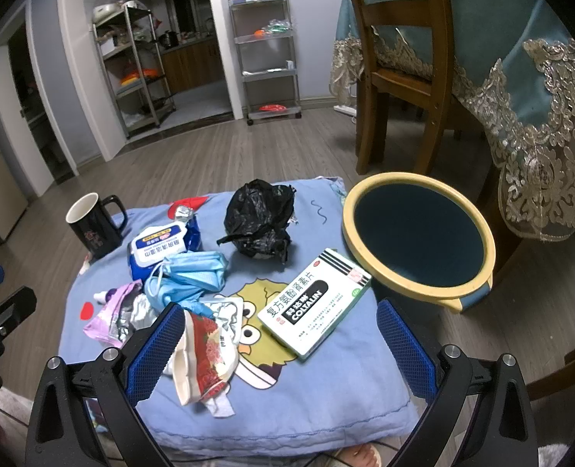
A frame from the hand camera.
pixel of the red snack wrapper ... 207,351
depth of the yellow-rimmed bin ... 45.4 centimeters.
can see the medicine box ... 1.
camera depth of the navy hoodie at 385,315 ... Navy hoodie not visible.
